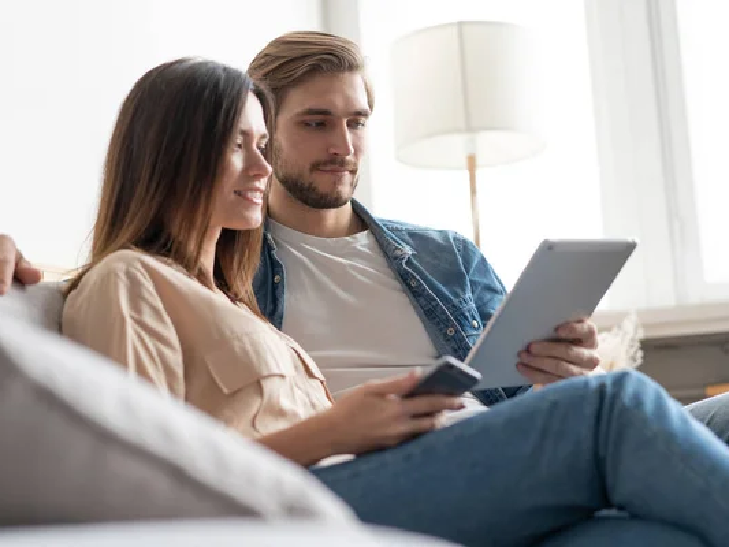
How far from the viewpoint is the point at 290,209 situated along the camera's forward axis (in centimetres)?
199

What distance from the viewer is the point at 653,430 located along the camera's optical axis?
0.90 meters

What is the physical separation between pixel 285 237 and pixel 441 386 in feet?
3.10

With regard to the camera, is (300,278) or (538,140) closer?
(300,278)

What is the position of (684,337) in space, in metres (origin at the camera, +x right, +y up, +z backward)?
(0.88, -0.18, -2.93)

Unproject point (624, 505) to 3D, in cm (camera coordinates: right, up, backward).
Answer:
(23, -20, -93)

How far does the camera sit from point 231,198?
4.64 feet

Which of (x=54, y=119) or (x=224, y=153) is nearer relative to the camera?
(x=224, y=153)

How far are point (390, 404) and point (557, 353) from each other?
528 mm

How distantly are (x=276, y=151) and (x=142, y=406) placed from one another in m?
1.65

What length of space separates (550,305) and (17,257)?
2.17 feet

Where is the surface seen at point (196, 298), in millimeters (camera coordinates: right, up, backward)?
(-192, -29, -1225)

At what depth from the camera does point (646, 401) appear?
0.92 metres

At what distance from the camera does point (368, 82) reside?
2.10 meters

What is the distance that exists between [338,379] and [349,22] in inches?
77.9

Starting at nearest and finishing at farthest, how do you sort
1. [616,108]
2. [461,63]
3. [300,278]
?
[300,278] < [461,63] < [616,108]

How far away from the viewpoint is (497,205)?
10.6 ft

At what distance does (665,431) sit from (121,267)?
1.97 ft

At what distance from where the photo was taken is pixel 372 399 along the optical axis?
1.02 metres

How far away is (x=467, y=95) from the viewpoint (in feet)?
8.70

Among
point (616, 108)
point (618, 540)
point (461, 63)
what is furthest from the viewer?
point (616, 108)

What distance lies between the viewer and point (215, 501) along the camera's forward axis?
400mm

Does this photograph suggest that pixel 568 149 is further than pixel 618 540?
Yes
